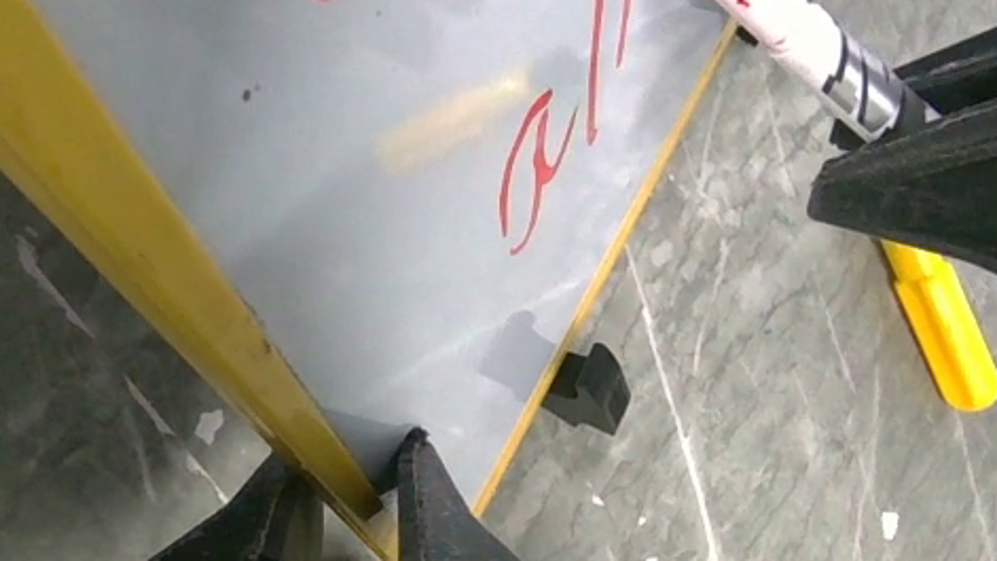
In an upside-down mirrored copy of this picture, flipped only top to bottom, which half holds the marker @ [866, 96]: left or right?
Right

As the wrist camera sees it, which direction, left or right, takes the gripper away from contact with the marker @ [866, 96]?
Left

